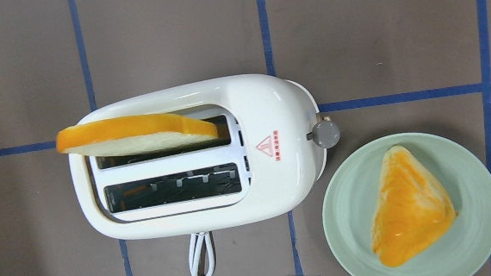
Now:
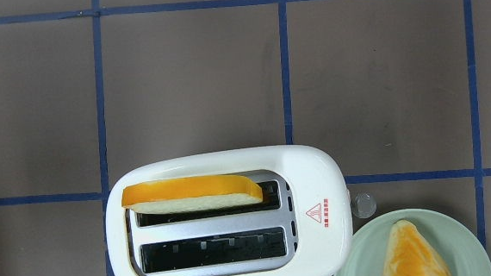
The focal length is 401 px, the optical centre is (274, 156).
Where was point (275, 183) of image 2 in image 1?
[224, 117]
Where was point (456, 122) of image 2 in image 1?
[460, 29]
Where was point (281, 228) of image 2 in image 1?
[234, 164]
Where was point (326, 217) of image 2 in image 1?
[277, 150]
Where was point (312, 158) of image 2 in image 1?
[260, 88]
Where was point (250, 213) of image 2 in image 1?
[202, 150]
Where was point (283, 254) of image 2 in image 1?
[240, 189]
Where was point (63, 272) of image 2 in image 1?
[75, 211]
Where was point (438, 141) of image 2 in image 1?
[437, 54]
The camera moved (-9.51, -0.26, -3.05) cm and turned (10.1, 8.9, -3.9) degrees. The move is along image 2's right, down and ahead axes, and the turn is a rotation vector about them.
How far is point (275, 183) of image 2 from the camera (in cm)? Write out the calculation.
In image 1: (224, 117)
Lens distortion: small
Corrected for the turn = (224, 117) rotated by (-10.1, -8.9, 3.9) degrees = (159, 182)
Shift in x = 159 - 275 = -116 px
Pixels from centre = 159 - 274 = -115 px
Depth = (focal length × move right - pixels from centre × move ahead) / shift = (401 × (-9.51) - (-115) × (-3.05)) / (-116) = (-3813.51 - 350.75) / (-116) = -4164.26 / (-116) = 35.9 cm
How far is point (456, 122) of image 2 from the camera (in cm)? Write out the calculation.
In image 1: (460, 29)
Lens distortion: small
Corrected for the turn = (460, 29) rotated by (-10.1, -8.9, 3.9) degrees = (389, 118)
Shift in x = 389 - 456 = -67 px
Pixels from centre = 389 - 274 = 115 px
Depth = (focal length × move right - pixels from centre × move ahead) / shift = (401 × (-9.51) - 115 × (-3.05)) / (-67) = (-3813.51 - (-350.75)) / (-67) = -3462.76 / (-67) = 51.7 cm
